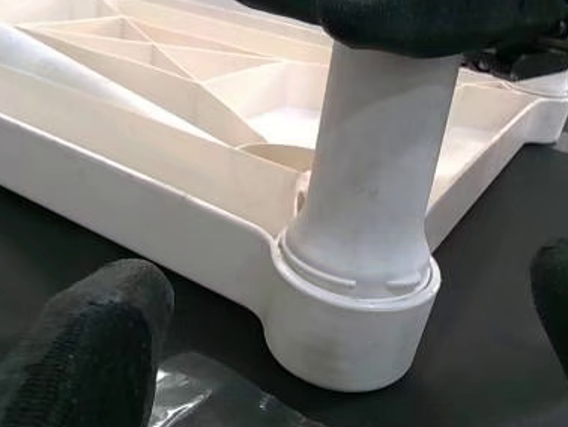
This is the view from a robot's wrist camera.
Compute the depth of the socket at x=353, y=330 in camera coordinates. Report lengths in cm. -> Approx. 19.3 centimetres.
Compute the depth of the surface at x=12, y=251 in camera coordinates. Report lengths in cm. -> Approx. 24.6 centimetres.
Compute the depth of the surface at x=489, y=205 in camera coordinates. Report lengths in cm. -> Approx. 36.1 centimetres.
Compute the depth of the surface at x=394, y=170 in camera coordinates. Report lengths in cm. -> Approx. 17.6 centimetres.
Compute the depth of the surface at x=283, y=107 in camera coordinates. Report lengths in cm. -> Approx. 43.7 centimetres.
